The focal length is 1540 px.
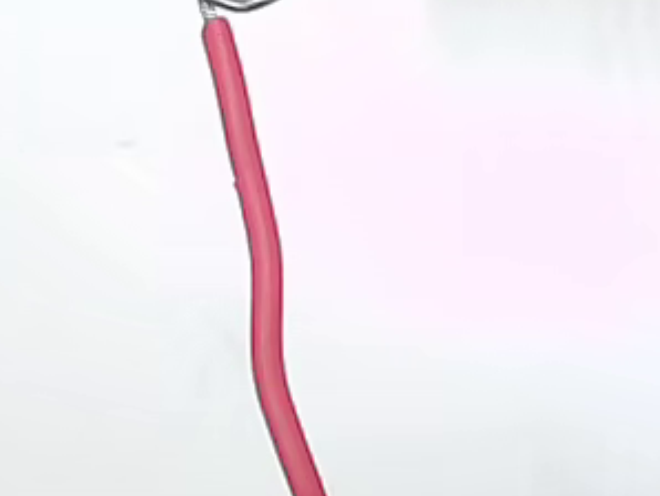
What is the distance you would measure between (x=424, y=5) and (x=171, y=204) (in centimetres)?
6.1

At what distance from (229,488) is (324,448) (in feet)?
0.057

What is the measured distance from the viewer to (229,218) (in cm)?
27.2

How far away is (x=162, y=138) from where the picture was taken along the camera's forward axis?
0.281 metres

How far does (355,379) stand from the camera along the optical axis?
0.841 ft

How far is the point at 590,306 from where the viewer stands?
0.257 m

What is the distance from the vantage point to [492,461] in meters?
0.247

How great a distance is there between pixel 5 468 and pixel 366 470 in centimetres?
6.3

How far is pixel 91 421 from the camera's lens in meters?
0.258

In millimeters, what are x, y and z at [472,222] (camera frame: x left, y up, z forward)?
(-25, 4, 266)

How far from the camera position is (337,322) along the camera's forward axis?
0.261 meters

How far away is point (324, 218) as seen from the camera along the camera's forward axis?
270 mm

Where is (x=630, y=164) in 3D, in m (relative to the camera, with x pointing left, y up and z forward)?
(-0.053, 0.015, 0.268)

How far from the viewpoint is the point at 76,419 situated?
259 millimetres

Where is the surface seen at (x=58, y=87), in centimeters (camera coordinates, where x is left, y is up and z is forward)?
(5.3, 3.1, 28.9)

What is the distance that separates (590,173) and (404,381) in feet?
0.165

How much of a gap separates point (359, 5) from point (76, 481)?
105 mm

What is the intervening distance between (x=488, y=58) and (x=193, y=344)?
76mm
